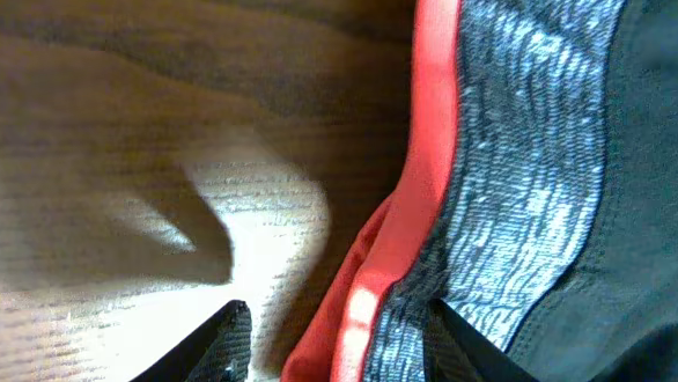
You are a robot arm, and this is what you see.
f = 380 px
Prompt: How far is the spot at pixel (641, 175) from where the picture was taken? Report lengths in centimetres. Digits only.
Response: 12.6

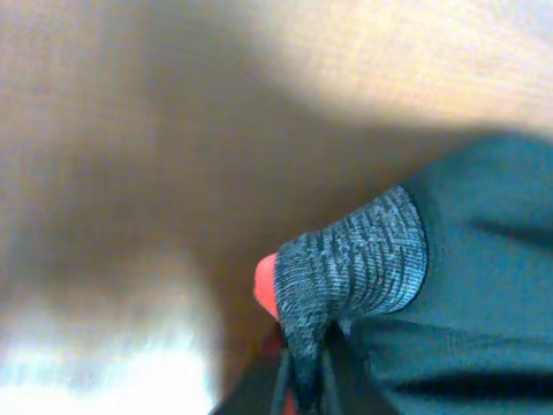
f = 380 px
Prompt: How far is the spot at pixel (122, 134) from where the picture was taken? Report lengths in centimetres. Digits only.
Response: 13.9

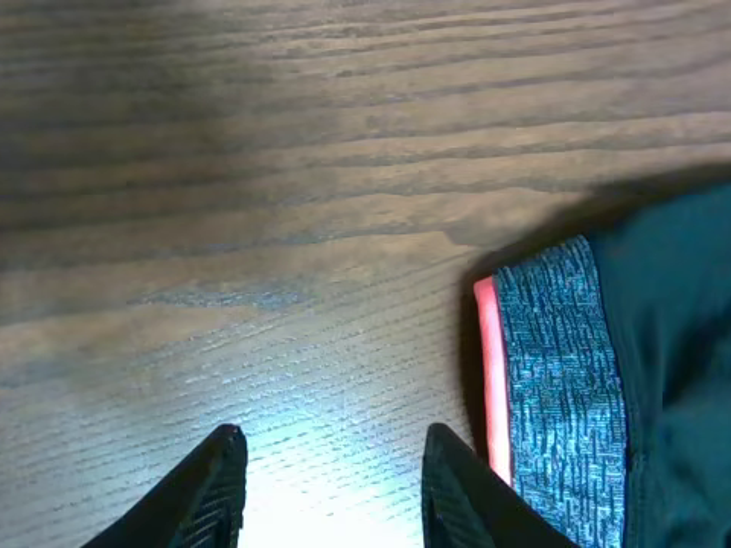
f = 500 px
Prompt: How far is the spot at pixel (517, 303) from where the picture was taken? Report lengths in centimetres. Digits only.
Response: 18.8

